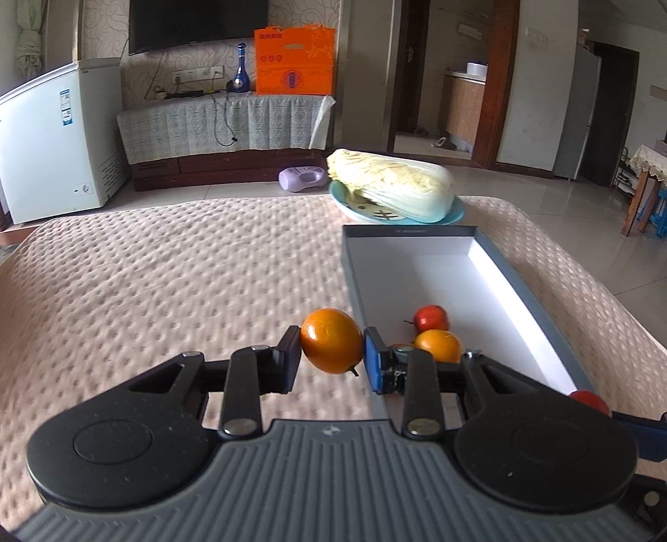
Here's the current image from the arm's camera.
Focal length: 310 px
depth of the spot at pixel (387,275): 33 cm
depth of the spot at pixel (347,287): 32 cm
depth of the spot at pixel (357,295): 25 cm
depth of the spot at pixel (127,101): 157 cm
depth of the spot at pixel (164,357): 23 cm
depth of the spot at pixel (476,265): 36 cm
